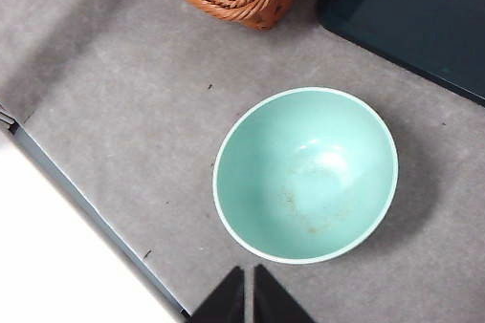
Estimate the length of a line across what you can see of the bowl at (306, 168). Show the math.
Physical size ≈ 12.4 cm
Opposite edges: (213, 175), (397, 175)
Size in pixels = 397 − 213 = 184 px
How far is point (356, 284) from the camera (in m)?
0.296
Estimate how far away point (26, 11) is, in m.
0.529
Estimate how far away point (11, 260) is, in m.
0.407
